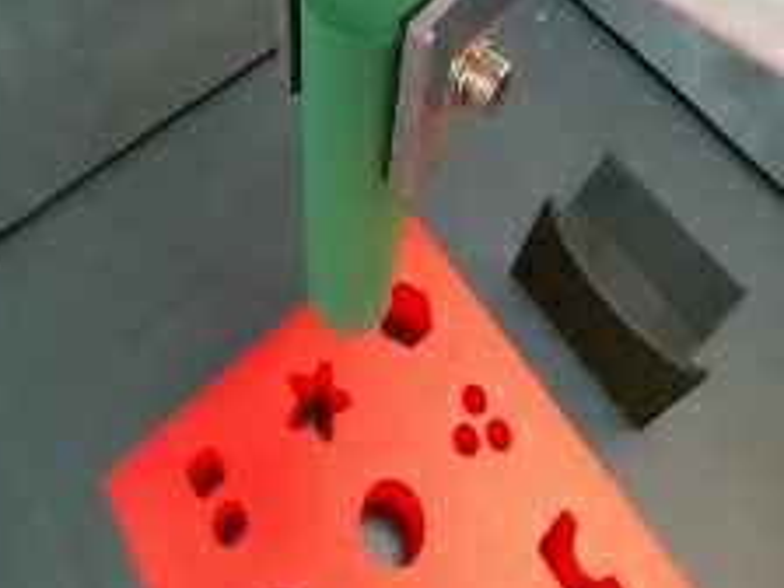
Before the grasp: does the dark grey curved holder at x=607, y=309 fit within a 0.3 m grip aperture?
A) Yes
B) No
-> A) Yes
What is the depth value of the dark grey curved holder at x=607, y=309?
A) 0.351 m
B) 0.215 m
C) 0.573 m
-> A) 0.351 m
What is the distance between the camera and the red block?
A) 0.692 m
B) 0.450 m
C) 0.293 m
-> C) 0.293 m
